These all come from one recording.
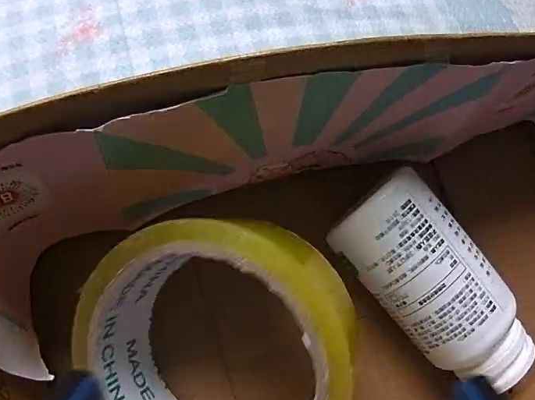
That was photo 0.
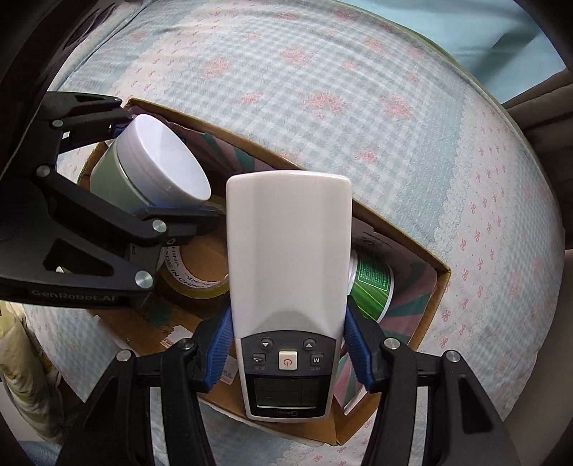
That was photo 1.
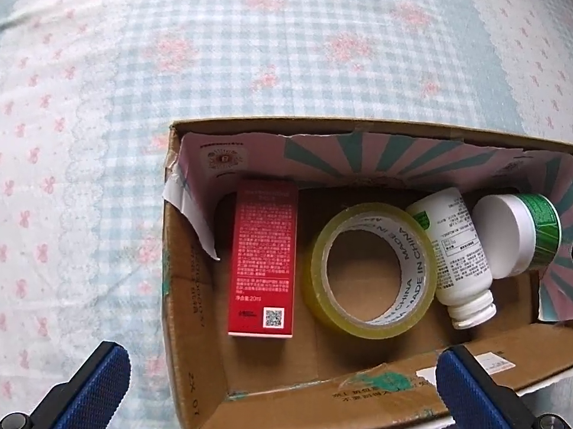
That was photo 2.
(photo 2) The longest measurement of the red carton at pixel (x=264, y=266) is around 0.10 metres.
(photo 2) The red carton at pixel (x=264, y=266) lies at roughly 0.24 metres from the camera.
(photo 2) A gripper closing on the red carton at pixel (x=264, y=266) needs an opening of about 0.04 metres.
